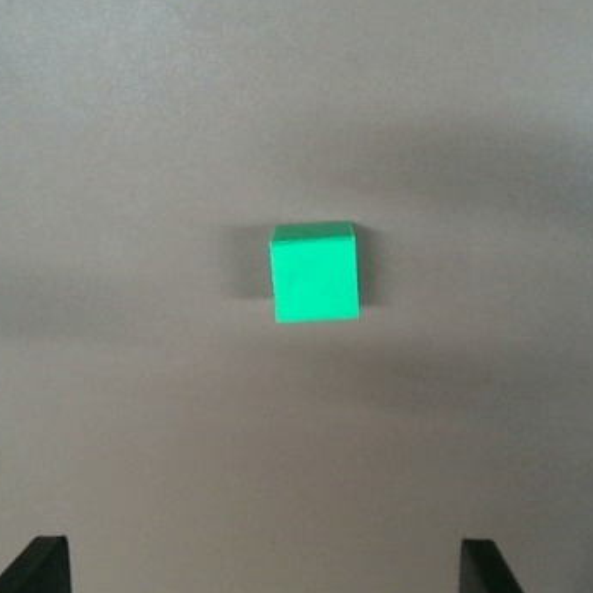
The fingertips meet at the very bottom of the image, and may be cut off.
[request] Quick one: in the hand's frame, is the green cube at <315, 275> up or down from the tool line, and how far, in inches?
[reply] Up 3 inches.
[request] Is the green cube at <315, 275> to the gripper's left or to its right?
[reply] Right.
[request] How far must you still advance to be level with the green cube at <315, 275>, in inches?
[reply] 4 inches.
